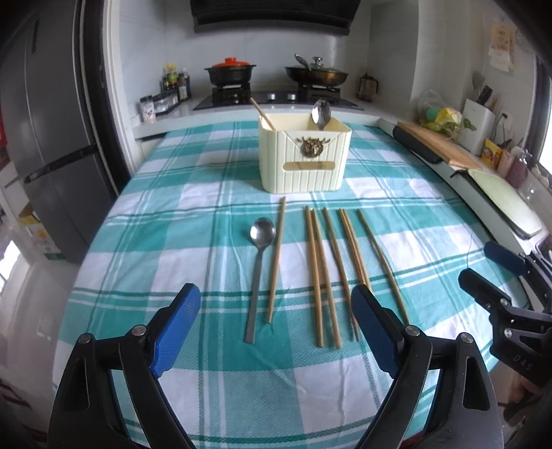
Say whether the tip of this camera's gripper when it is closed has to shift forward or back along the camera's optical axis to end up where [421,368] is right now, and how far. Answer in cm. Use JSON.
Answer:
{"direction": "back", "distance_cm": 8.3}

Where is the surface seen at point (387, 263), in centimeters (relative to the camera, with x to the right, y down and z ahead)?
(16.7, 5.1, 28.2)

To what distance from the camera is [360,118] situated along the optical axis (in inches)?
29.53

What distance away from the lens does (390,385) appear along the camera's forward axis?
15.9 cm

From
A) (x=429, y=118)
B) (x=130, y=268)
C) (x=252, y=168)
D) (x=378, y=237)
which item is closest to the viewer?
(x=130, y=268)

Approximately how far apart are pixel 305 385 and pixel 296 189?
326mm

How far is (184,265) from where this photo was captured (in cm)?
28.0

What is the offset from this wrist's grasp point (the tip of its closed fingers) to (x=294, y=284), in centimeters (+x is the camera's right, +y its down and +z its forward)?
(2.6, 3.5, 13.4)

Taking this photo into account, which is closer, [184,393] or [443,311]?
[184,393]

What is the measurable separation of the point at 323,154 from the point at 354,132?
1.534ft

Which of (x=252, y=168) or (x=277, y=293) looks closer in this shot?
(x=277, y=293)

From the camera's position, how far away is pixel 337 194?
0.406m

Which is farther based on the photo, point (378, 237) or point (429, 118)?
point (429, 118)

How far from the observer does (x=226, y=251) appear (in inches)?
11.86

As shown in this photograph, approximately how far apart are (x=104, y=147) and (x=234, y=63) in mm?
683

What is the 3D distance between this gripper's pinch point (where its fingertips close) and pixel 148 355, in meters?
0.087

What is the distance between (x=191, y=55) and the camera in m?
0.882

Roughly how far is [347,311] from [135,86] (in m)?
1.044

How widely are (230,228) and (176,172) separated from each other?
10.21 inches

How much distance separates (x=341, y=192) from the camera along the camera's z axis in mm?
413

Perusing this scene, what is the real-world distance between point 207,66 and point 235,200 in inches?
44.40

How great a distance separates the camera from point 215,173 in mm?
460

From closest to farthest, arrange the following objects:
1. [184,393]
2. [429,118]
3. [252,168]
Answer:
[184,393], [252,168], [429,118]

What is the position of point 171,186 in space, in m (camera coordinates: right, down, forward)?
(-0.227, -0.093, 0.425)

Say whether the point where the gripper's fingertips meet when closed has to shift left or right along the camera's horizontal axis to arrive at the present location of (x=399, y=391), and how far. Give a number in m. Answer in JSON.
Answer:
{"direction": "right", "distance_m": 0.038}

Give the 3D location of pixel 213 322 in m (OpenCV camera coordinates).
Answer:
(-0.071, 0.108, 0.223)

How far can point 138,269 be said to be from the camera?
269 mm
